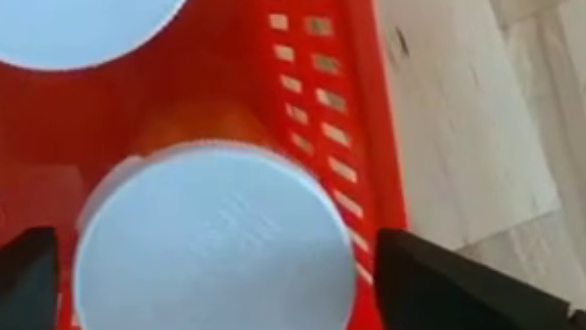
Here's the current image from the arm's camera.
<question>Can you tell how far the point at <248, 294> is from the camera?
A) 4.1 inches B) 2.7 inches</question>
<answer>A</answer>
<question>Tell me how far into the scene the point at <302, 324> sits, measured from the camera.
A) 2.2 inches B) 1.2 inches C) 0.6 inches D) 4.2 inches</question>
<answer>D</answer>
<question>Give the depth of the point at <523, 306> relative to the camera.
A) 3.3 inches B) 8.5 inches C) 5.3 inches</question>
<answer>A</answer>
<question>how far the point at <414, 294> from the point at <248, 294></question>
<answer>0.9 inches</answer>
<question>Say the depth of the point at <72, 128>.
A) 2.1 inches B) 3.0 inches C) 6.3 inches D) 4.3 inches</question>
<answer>C</answer>
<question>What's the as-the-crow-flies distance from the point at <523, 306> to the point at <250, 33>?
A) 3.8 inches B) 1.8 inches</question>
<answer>A</answer>
